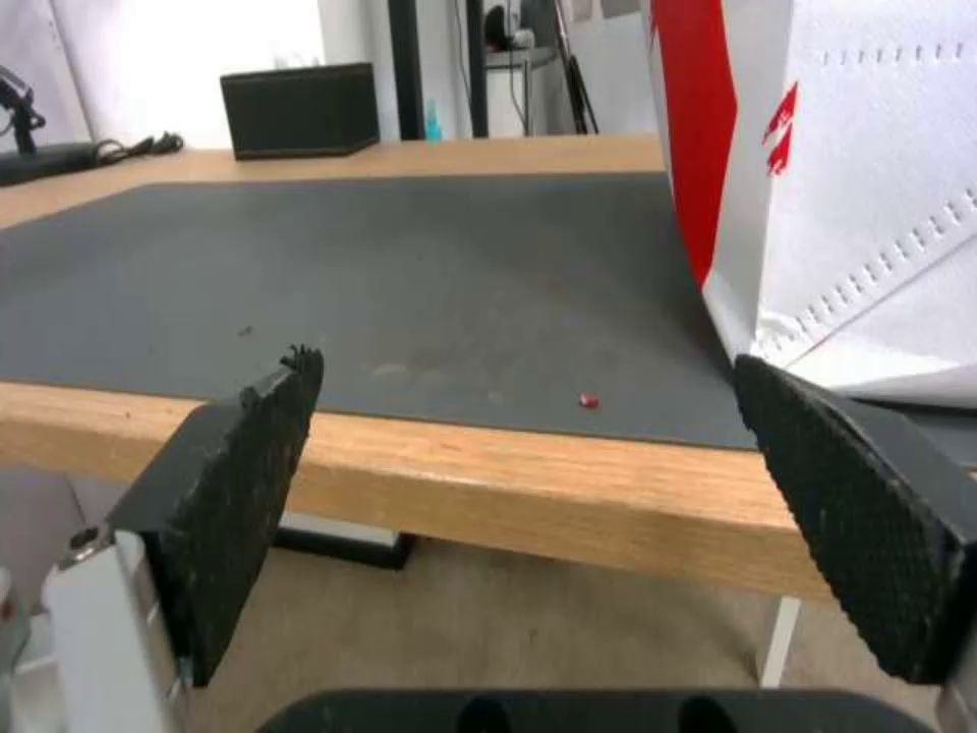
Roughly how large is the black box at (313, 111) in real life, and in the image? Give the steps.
True size ≈ 22.8 cm
Edge pixels: (228, 120), (375, 106)
Apparent size = √((375 − 228)² + (120 − 106)²) = 148 px
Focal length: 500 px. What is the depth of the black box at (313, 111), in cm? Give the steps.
Depth = focal length × true size ÷ apparent size = 500 × 22.8 ÷ 148 = 77.0 cm
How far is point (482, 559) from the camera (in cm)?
124.3
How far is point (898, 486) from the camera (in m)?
0.079
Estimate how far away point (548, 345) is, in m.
0.283
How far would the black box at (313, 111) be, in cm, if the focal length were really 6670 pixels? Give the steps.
Depth = focal length × true size ÷ apparent size = 6670 × 22.8 ÷ 148 = 1027.5 cm
